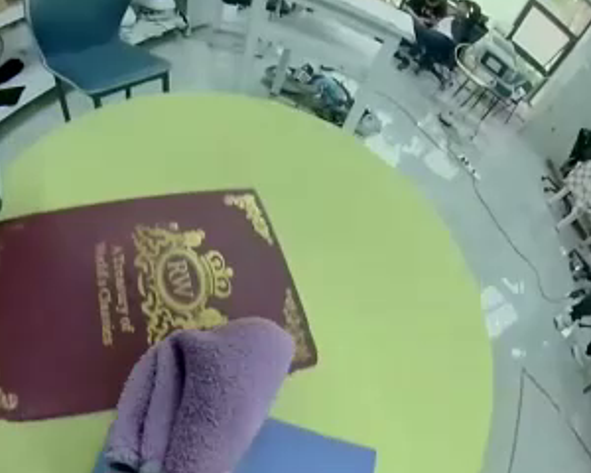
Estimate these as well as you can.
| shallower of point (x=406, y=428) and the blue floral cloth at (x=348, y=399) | No blue floral cloth in view |
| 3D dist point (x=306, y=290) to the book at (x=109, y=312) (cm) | 19 |
